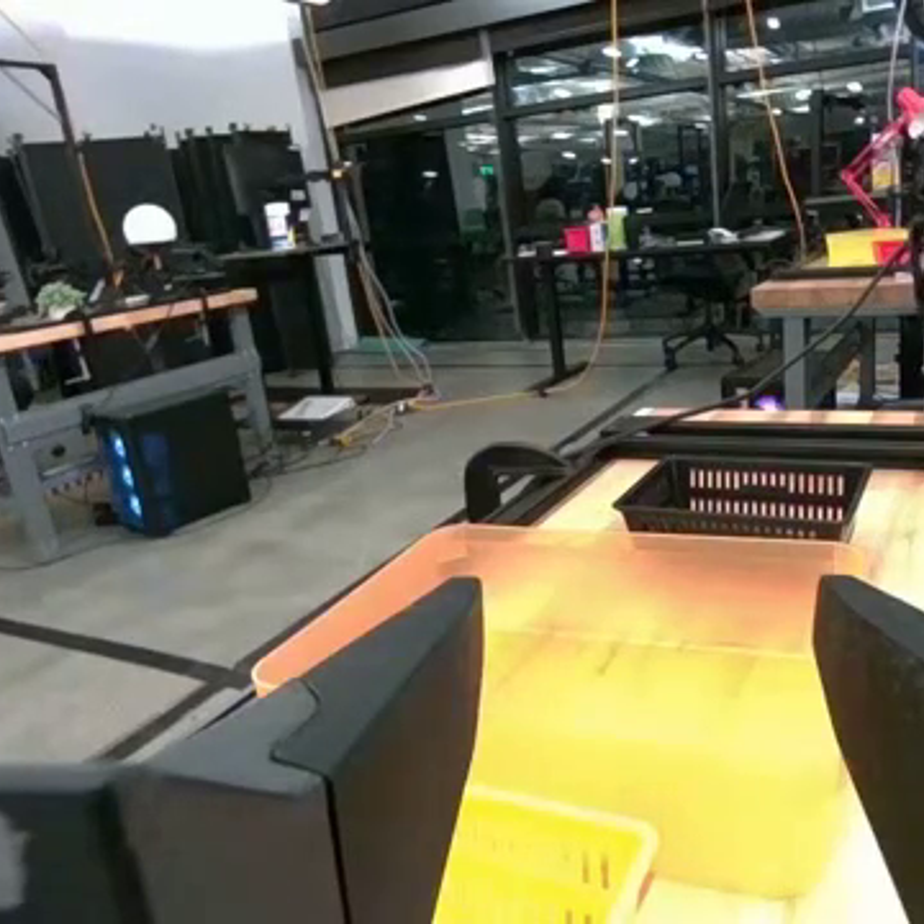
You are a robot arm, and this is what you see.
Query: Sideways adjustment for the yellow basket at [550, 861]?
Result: 0.021 m left.
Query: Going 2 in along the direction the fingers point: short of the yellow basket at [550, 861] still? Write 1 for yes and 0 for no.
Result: 1
